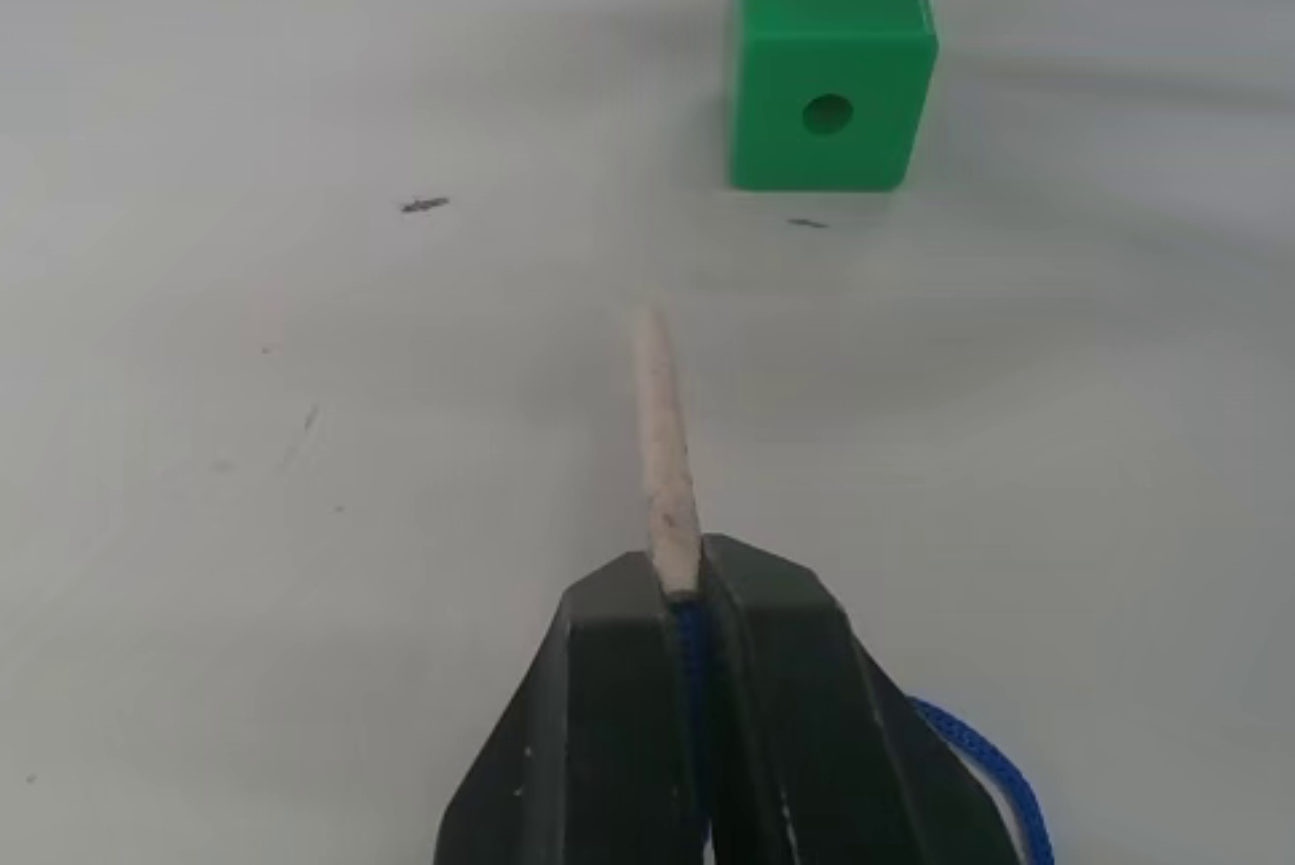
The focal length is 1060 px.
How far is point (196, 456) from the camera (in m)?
0.151
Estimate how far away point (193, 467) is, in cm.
15.0
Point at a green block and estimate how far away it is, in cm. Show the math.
Location: (828, 62)
Opposite edges: (731, 61), (935, 61)
Apparent size = 935 - 731 = 204 px
Real size: about 3.0 cm
Depth = focal length * real size / apparent size = 1060 * 3.0 / 204 = 15.6 cm
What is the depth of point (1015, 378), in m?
0.152
